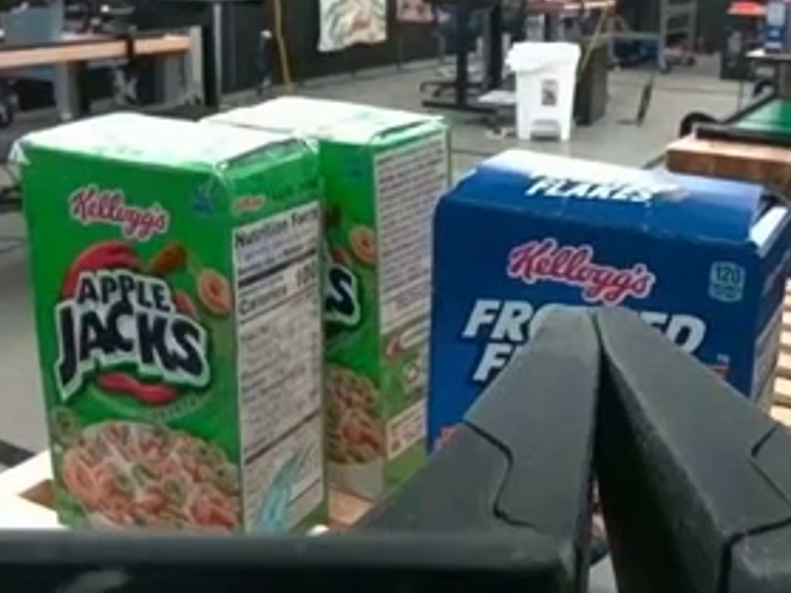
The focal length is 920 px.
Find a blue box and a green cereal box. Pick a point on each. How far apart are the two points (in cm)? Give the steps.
Blue box: at (562, 231), depth ≈ 19.7 cm
Green cereal box: at (174, 202), depth ≈ 23.7 cm
Gap in the image plane ≈ 9.8 cm
Depth gap = 23.7 - 19.7 = 4.0 cm
Total distance = sqrt(gap in the image plane^2 + depth gap^2) = sqrt(9.8^2 + 4.0^2) = 10.6 cm
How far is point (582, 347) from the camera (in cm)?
9.1
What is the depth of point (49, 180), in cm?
25.4
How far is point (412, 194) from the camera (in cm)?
29.0
